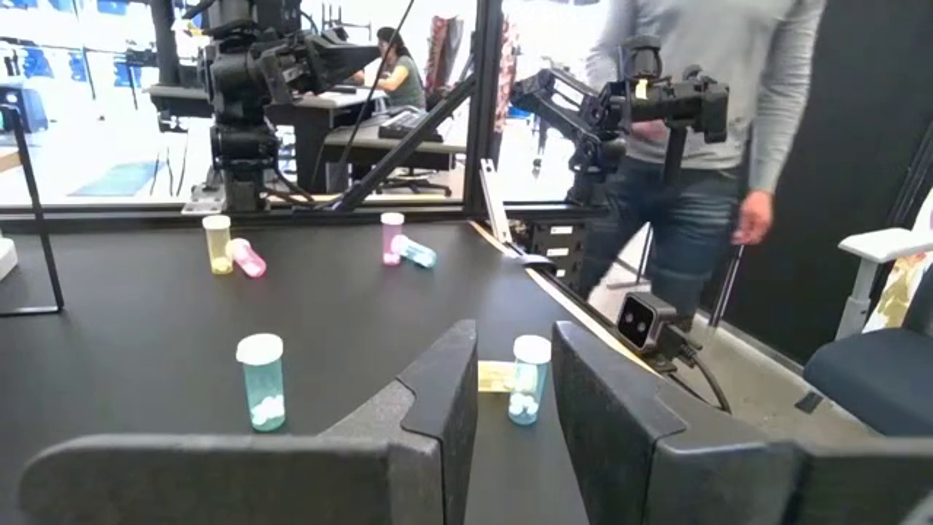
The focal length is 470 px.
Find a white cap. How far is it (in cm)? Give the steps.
Location: (260, 349)
Edge pixels: (236, 350), (282, 350)
Size in the image = 282 - 236 = 46 px
True size: about 2.8 cm
Depth = focal length * true size / size in the image = 470 * 2.8 / 46 = 28.6 cm
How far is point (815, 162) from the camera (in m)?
1.816
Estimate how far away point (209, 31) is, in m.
0.546
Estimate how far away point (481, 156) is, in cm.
77.8
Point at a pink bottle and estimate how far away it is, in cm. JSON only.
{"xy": [241, 253], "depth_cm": 55.0}
